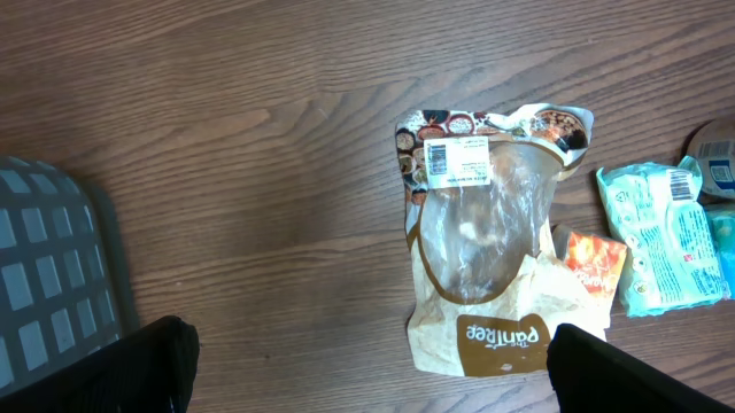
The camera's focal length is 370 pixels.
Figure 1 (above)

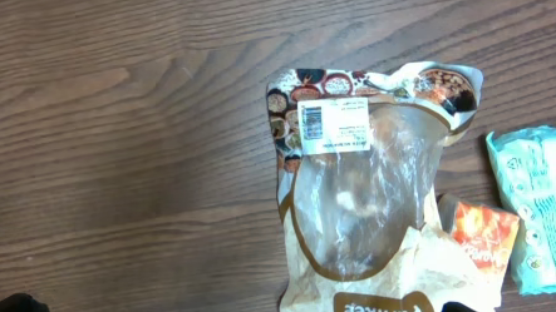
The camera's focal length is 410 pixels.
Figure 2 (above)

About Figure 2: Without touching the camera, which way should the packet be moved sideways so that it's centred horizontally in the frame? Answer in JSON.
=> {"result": "left"}
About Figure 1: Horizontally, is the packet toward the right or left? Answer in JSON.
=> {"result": "right"}
